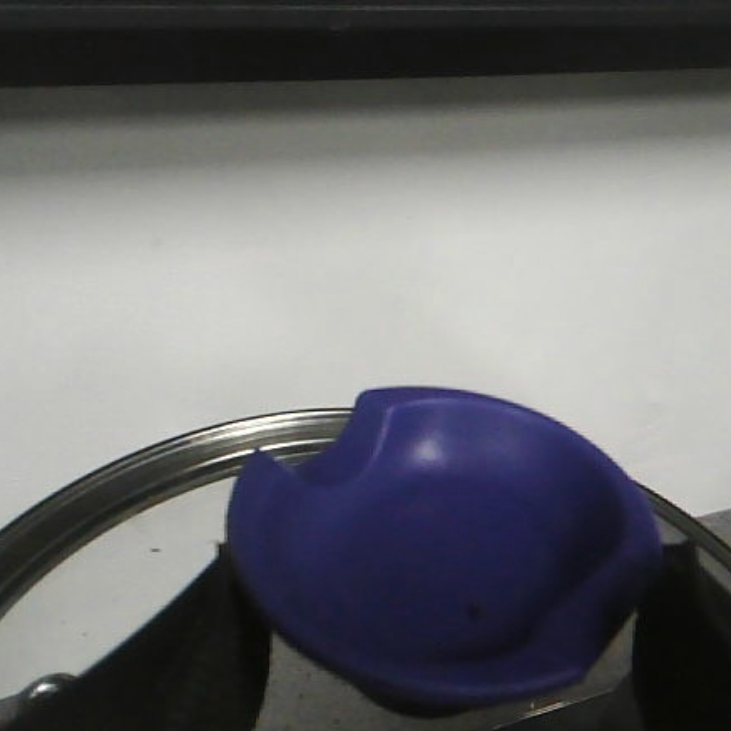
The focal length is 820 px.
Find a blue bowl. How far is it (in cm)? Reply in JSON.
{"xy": [462, 552], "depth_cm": 12.2}
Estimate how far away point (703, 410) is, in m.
0.510
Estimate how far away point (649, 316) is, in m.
0.455
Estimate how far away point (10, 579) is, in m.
0.154
